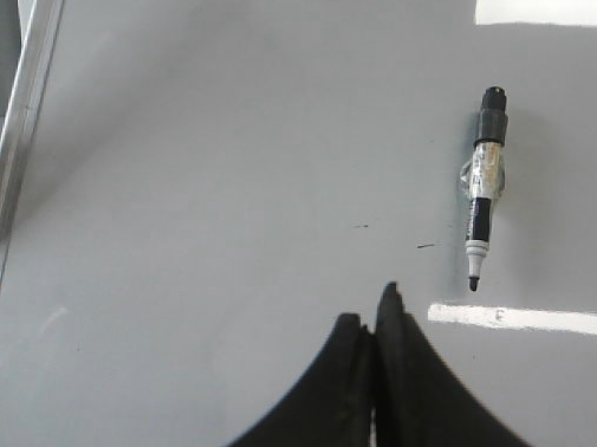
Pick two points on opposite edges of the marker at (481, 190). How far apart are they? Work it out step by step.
Actual size ≈ 13.8 cm
Edge pixels: (476, 289), (487, 89)
Size in pixels = √((487 - 476)² + (289 - 89)²) = 200 px
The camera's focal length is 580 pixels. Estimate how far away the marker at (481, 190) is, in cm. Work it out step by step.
Depth = focal length · actual size / size in pixels = 580 · 13.8 / 200 = 40.0 cm
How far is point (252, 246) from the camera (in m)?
0.383
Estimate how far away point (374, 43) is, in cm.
41.9
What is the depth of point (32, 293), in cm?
37.6
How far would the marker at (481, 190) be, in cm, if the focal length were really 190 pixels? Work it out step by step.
Depth = focal length · actual size / size in pixels = 190 · 13.8 / 200 = 13.1 cm
